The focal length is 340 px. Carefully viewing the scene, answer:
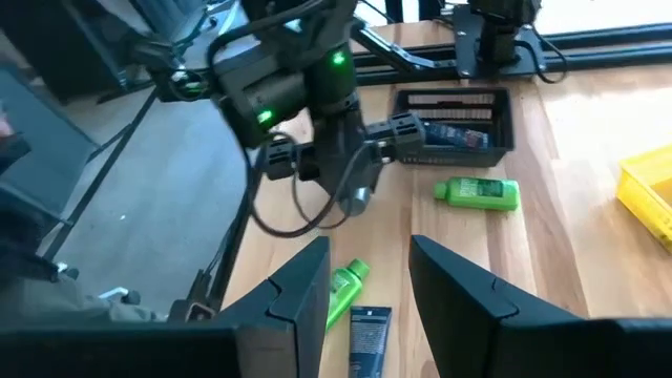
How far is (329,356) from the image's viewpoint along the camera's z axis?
0.359 m

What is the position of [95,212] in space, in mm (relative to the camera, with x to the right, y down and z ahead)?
(-1278, 123, 1724)

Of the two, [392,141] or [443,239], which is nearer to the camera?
[392,141]

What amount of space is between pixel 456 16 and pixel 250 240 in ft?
1.762

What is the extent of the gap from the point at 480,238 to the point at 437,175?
10.4 cm

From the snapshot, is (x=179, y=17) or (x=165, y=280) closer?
(x=165, y=280)

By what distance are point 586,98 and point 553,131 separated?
0.083m

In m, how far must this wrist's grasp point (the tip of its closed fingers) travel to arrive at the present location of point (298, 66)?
0.218

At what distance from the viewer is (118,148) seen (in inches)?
78.81

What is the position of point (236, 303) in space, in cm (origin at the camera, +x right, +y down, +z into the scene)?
(-2.0, 2.1, 6.3)

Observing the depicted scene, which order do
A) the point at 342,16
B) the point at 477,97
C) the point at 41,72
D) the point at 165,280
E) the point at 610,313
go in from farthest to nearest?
the point at 41,72
the point at 165,280
the point at 477,97
the point at 610,313
the point at 342,16

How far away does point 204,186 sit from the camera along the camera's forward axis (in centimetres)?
166.0

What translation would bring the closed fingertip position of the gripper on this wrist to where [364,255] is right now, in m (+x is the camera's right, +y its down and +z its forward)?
(0.016, 0.064, 0.307)

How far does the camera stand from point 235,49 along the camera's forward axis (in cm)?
28.0

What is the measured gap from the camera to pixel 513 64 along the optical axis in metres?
0.522

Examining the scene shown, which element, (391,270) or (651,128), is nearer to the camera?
(391,270)

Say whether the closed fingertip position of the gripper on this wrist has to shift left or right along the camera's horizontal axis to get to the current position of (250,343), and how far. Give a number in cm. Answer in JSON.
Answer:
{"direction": "left", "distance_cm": 2.1}

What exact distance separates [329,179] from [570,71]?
1.439ft

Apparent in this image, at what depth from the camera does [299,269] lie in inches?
3.09

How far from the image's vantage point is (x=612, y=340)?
3.6cm

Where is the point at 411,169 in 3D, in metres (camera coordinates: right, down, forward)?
(0.095, -0.027, 0.475)

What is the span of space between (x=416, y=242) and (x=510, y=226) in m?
0.348

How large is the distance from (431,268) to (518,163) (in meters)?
0.421

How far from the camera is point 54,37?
2.065 m

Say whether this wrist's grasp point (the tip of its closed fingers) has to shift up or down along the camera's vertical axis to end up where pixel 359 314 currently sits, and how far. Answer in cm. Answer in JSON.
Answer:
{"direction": "down", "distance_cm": 11.8}

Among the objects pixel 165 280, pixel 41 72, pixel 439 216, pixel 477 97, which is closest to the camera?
pixel 439 216

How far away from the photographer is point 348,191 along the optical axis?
1.147ft
